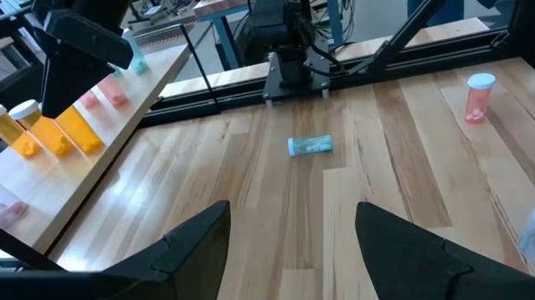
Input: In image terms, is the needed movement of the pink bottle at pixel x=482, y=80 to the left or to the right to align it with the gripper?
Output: left
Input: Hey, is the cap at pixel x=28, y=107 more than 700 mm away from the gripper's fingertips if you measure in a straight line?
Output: no
